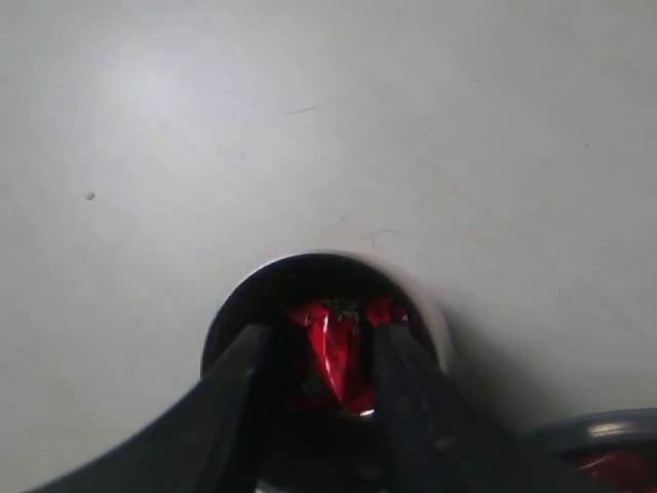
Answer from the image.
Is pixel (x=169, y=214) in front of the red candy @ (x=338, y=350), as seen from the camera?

No

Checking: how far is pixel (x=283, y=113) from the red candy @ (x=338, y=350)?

Around 12.4 cm

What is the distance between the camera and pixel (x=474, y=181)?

Around 21.3 cm

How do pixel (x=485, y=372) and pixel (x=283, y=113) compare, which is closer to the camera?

Pixel (x=485, y=372)

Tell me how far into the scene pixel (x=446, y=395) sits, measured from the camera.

Around 8.5 cm

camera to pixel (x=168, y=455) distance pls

Around 6.6 cm

